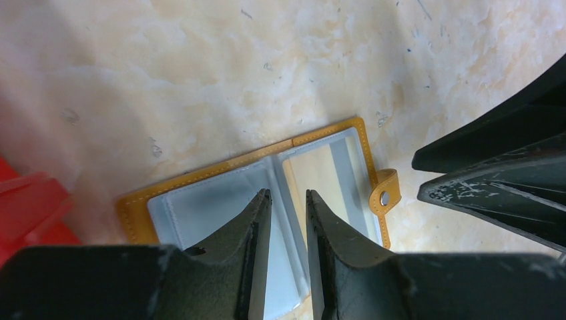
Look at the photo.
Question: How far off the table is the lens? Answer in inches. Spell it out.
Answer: Six inches.

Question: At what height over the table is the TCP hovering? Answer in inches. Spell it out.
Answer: One inch.

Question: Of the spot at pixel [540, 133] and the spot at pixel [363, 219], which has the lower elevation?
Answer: The spot at pixel [363, 219].

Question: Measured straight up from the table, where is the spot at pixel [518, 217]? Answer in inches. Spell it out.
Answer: Three inches.

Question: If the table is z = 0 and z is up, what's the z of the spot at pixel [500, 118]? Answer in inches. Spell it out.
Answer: Three inches.

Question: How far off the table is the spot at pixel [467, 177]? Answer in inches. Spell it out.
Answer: Three inches.

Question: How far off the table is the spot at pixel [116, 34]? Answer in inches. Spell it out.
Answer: Zero inches.

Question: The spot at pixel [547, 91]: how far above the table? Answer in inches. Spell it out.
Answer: Three inches.

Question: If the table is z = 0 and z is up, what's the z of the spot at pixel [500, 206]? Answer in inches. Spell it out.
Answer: Three inches.

